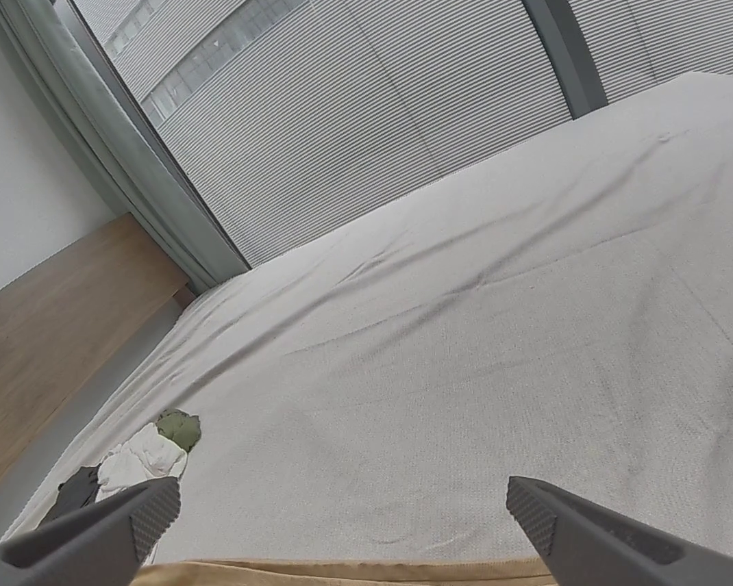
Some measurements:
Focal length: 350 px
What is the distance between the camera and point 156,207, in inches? About 47.2 inches.
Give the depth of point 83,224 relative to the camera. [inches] About 43.7 inches.
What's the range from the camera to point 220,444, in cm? About 45.0 centimeters.
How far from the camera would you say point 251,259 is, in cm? About 141.3 centimeters.
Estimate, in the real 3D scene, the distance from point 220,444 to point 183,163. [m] About 1.207 meters.
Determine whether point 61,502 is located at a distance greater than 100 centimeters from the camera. No.
